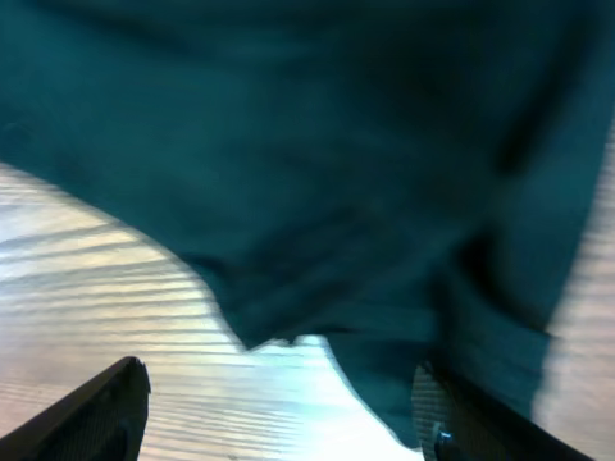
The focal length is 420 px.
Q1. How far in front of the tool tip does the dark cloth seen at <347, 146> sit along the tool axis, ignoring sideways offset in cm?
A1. 8.4

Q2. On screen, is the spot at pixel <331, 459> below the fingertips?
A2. yes

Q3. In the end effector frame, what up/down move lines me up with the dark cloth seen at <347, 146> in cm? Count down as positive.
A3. -3.4

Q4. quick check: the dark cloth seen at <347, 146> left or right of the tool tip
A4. right

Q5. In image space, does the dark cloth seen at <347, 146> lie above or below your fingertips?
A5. above

